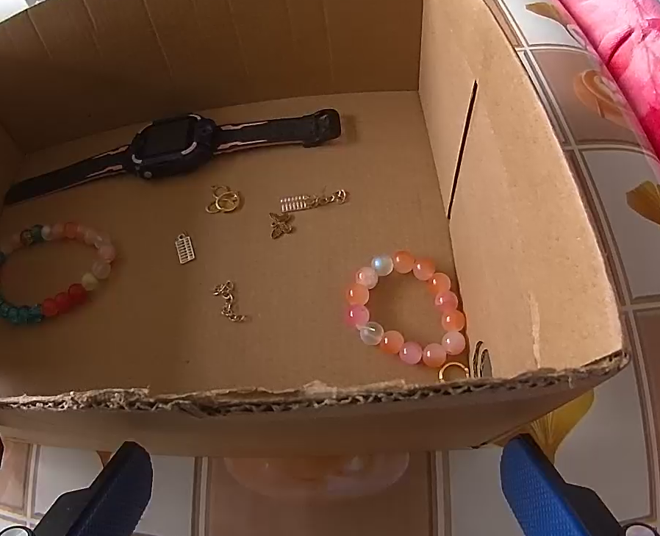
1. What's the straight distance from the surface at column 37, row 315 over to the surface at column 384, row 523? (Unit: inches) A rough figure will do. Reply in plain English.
Measured point to point, the surface at column 37, row 315 and the surface at column 384, row 523 are 8in apart.
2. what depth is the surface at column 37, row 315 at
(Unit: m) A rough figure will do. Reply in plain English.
The z-distance from the camera to the surface at column 37, row 315 is 0.20m.
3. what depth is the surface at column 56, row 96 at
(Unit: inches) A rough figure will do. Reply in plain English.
The surface at column 56, row 96 has a depth from the camera of 9in.
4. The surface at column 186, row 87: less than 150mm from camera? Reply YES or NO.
NO
